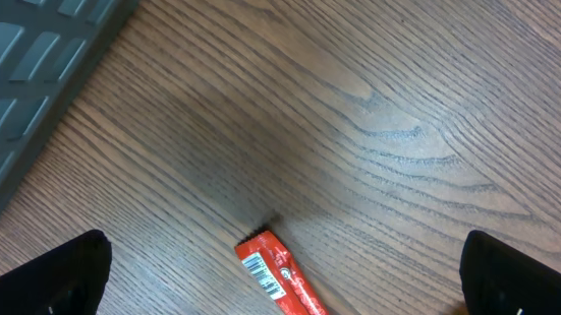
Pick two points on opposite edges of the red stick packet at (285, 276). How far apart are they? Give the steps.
Actual span ≈ 2.7 cm
Edge pixels: (266, 292), (298, 266)
Span in the image = √((298 - 266)² + (292 - 266)²) = 41 px
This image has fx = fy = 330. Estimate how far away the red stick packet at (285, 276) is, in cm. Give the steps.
Depth = focal length × actual span / span in the image = 330 × 2.7 / 41 = 21.7 cm
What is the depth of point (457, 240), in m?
0.22
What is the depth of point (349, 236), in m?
0.23
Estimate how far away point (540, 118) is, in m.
0.21
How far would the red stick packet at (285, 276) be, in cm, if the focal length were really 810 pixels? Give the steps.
Depth = focal length × actual span / span in the image = 810 × 2.7 / 41 = 53.3 cm
